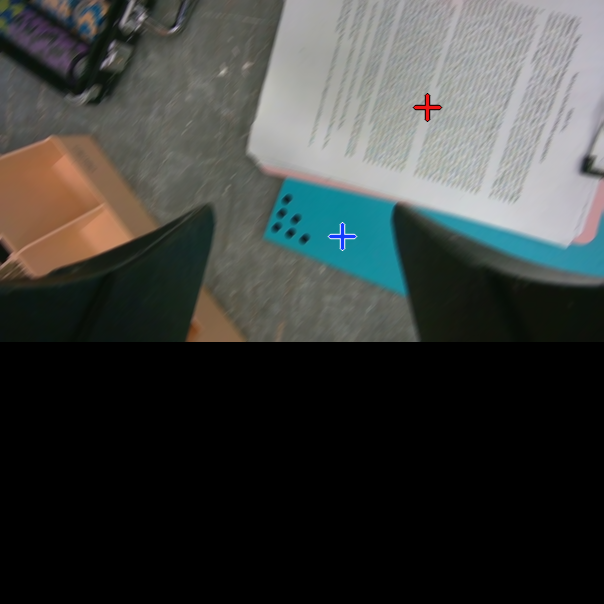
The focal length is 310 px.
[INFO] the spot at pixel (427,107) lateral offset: 11.1cm to the right
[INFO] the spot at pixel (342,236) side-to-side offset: 3.7cm to the right
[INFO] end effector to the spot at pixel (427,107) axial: 13.8cm
